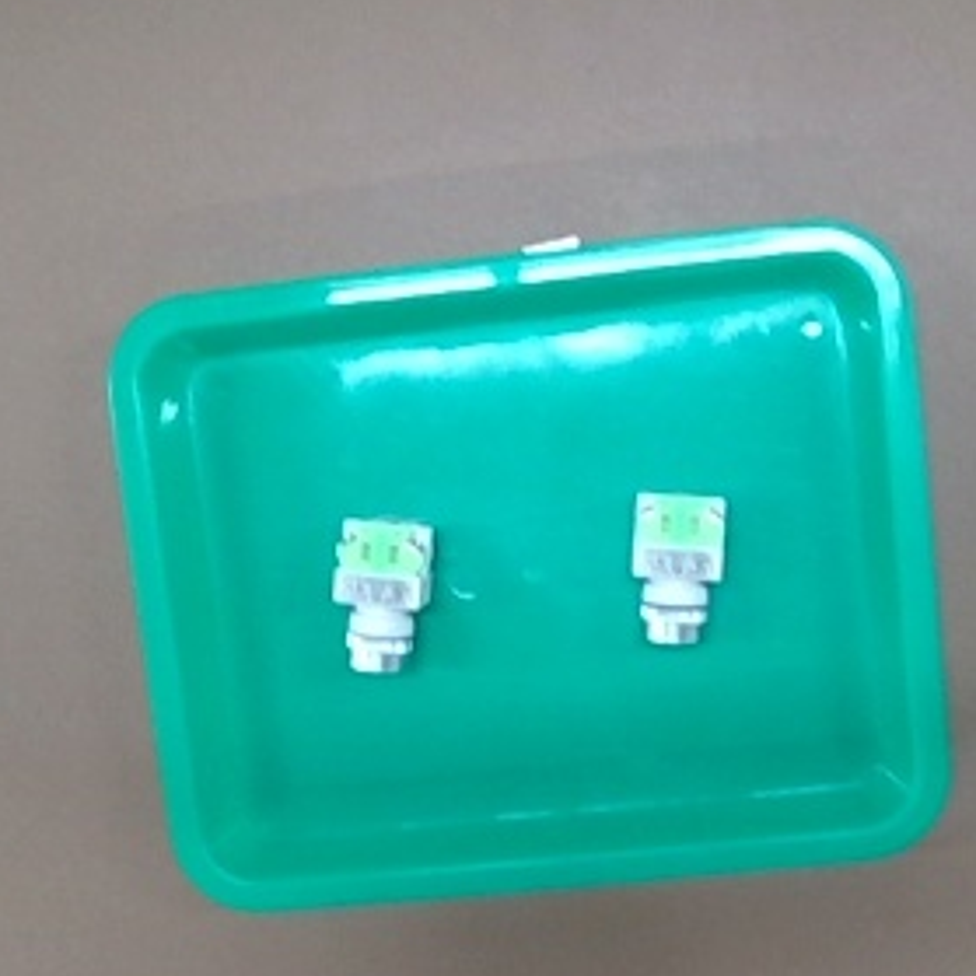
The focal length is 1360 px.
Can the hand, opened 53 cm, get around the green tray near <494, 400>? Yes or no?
yes
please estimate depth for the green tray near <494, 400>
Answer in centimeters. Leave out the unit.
58.5
